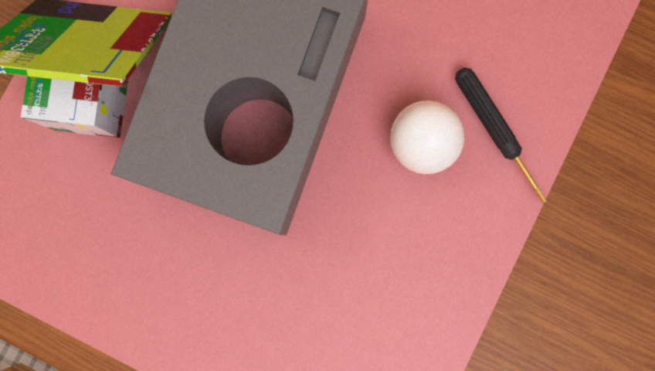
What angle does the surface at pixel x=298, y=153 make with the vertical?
~90°.
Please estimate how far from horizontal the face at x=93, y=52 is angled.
~49°.
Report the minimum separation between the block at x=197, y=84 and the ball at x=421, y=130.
~1.5 inches.
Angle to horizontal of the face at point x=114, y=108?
~90°.
